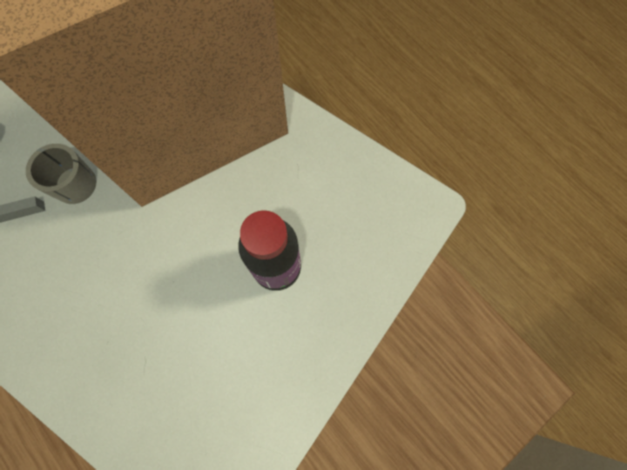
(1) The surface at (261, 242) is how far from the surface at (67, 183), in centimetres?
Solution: 19.7
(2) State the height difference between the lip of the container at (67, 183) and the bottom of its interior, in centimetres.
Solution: 3.5
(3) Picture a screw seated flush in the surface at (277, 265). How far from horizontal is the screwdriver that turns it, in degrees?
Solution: 22
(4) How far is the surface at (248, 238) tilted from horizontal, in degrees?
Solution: 0
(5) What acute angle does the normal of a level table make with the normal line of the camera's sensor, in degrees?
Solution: 16
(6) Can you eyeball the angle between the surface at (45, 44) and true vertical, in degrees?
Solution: 0
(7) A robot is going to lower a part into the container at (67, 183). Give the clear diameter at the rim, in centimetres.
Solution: 3.5
